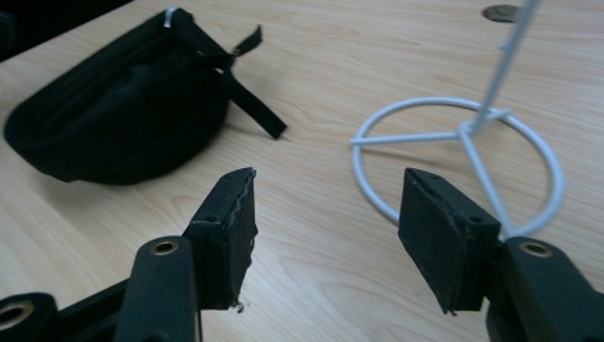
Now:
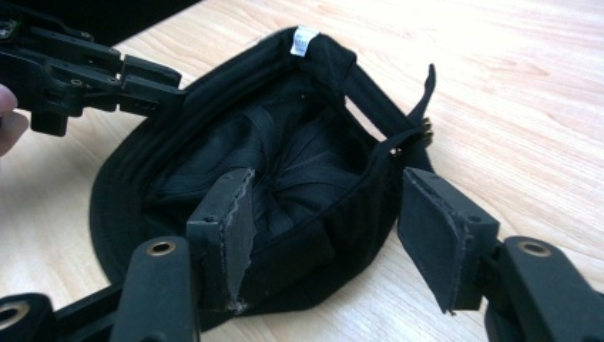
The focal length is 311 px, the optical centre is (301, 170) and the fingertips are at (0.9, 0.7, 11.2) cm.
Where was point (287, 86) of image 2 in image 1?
[171, 54]
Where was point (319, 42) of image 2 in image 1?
[178, 14]
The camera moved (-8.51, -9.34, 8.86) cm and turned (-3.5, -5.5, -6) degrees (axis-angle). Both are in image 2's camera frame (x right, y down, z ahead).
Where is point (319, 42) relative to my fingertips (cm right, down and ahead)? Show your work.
Match in image 1: (178, 14)
Lens distortion: small
Without the rotation = (178, 14) rotated by (3.5, 5.5, 6) degrees = (226, -16)
Parallax in x = 226 - 319 = -93 px
Pixels from centre = 226 - 301 = -75 px
Depth = (focal length * move right - pixels from centre * move ahead) / parallax = (311 * (-8.51) - (-75) * 8.86) / (-93) = (-2646.61 - (-664.5)) / (-93) = -1982.11 / (-93) = 21.3 cm
Right of the camera = (x - centre x) * depth / focal length = (319 - 301) * 21.3 / 311 = 1.2 cm
Down from the camera = (y - centre y) * depth / focal length = (42 - 170) * 21.3 / 311 = -8.8 cm
From the fingertips = (right, down, depth) - fingertips = (1.2, -8.8, 21.3) - (0.9, 0.7, 11.2) = (0.3, -9.5, 10.1) cm
Between the fingers? no
